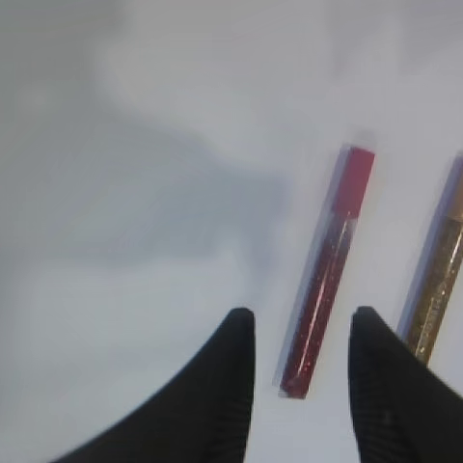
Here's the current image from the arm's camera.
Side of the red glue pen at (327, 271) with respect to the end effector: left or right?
Right

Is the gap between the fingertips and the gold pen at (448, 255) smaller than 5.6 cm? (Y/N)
N

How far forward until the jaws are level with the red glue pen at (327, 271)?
100 mm

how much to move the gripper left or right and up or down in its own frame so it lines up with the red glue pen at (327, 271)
13 mm right and 33 mm down

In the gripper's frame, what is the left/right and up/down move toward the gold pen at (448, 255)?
69 mm right and 25 mm down

